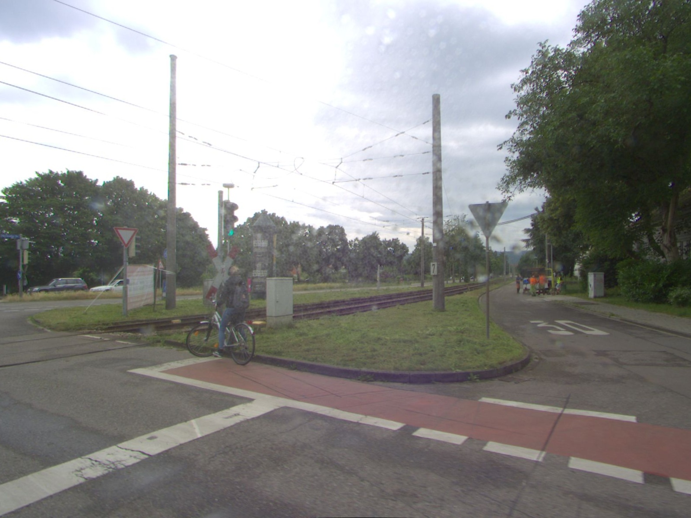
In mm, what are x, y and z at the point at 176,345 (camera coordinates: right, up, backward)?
(-3641, -1812, -9292)

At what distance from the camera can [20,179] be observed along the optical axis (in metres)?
48.8

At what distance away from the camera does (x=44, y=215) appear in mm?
46508

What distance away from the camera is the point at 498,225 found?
9037 mm

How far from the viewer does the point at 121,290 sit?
3478cm

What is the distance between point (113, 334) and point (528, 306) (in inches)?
796

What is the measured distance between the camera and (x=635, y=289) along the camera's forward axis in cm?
2025

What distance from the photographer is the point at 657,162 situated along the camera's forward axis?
19305mm

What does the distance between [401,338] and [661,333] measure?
8020mm

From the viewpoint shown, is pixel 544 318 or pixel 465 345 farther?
pixel 544 318

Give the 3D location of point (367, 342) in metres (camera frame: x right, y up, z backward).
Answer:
(0.45, -1.66, -8.68)

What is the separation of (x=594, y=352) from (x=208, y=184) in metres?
16.0

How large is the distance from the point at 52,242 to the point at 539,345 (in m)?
52.3

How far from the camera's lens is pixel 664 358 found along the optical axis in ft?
26.1

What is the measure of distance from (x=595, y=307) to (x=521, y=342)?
41.8 ft

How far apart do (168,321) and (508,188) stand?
19.4 m

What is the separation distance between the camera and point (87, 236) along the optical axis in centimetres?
4973

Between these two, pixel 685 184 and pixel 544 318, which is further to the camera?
pixel 685 184

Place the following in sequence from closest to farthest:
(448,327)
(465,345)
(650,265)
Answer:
(465,345) → (448,327) → (650,265)

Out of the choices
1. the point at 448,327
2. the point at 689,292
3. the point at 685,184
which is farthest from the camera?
the point at 685,184

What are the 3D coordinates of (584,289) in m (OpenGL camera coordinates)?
(17.92, -2.24, -31.10)

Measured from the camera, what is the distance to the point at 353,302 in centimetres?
2587

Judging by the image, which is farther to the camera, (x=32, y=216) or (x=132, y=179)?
(x=132, y=179)
